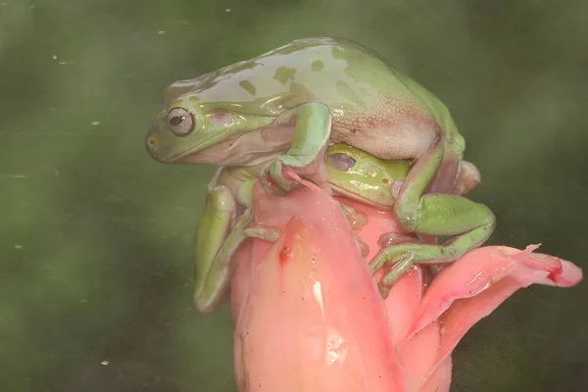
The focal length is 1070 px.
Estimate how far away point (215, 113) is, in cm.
24.9
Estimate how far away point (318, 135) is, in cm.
23.4
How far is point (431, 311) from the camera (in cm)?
24.1
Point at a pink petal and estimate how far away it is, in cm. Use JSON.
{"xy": [483, 289], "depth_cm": 24.4}
